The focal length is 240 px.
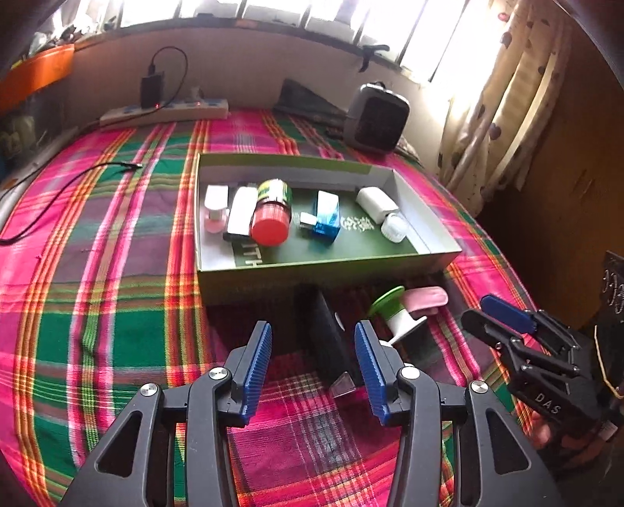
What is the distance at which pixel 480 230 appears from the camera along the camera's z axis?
36.8 cm

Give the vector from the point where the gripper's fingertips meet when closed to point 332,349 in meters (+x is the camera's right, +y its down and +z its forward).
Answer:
(0.012, 0.011, -0.004)

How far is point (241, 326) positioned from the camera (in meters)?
0.14

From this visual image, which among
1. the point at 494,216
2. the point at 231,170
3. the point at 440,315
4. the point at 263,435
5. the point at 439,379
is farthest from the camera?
the point at 494,216

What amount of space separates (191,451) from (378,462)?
0.12 meters

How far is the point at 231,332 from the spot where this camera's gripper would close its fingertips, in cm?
4.9

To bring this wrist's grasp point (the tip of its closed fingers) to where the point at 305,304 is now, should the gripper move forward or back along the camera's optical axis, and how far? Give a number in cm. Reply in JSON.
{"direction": "forward", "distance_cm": 2.6}

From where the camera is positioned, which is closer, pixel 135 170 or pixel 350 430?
pixel 350 430

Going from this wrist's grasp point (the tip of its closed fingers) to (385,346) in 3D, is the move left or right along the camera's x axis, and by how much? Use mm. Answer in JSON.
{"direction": "right", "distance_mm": 32}

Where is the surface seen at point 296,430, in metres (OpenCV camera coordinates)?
(-0.008, 0.090, 0.109)

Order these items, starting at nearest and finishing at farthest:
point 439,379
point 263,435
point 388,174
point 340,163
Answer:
1. point 263,435
2. point 439,379
3. point 340,163
4. point 388,174

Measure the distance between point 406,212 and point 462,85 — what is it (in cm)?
53.2

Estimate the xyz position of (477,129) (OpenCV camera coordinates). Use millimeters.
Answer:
(435, -357, 444)

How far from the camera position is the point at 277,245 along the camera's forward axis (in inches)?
7.47

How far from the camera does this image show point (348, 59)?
1.344 feet

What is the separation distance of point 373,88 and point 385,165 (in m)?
0.15

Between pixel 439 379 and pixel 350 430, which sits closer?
pixel 350 430

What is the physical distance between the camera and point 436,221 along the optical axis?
0.793 ft

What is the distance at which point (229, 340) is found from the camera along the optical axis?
0.435 feet

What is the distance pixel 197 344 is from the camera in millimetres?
125

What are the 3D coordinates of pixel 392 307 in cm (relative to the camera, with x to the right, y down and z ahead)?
(5.5, 2.8, 15.5)

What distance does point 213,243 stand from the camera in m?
0.17

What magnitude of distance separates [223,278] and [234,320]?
0.110ft

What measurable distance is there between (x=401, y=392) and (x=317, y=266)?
0.09 m

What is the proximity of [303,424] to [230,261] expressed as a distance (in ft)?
0.39

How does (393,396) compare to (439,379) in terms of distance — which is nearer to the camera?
(393,396)

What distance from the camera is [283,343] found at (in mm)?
142
